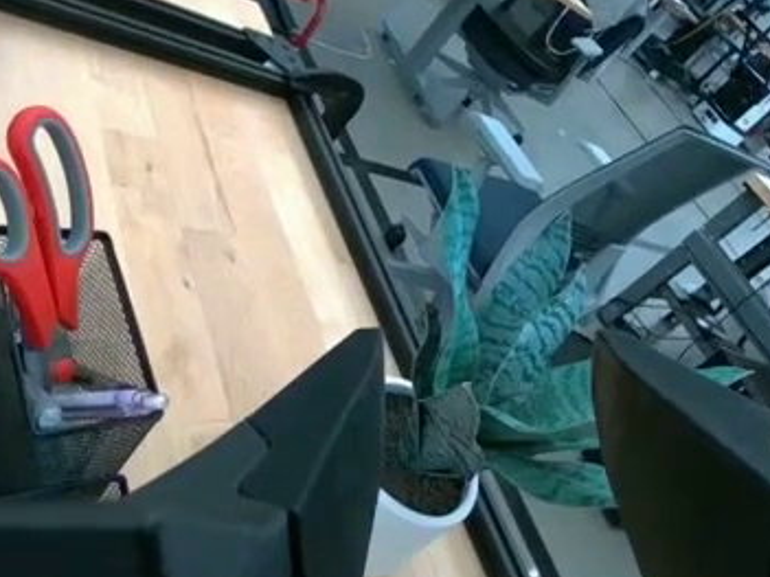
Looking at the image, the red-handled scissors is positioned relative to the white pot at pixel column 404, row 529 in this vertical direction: up.
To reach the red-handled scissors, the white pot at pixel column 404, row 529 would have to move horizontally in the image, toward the left.
